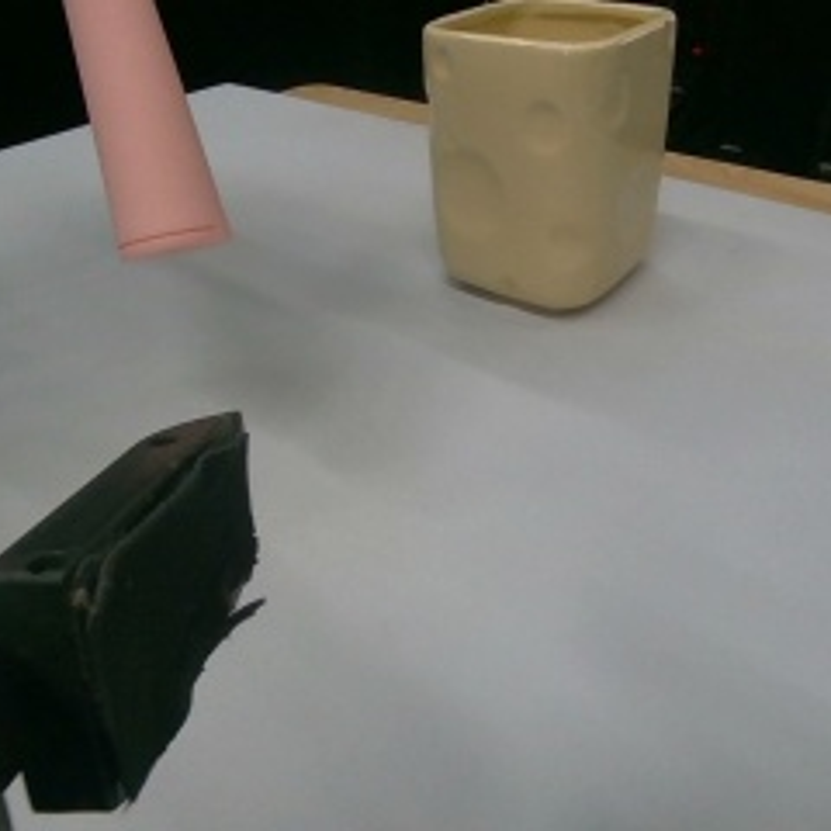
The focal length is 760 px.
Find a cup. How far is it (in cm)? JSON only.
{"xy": [548, 70], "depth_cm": 26.5}
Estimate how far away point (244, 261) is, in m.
0.386
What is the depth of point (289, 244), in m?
0.399
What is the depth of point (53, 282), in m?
0.375
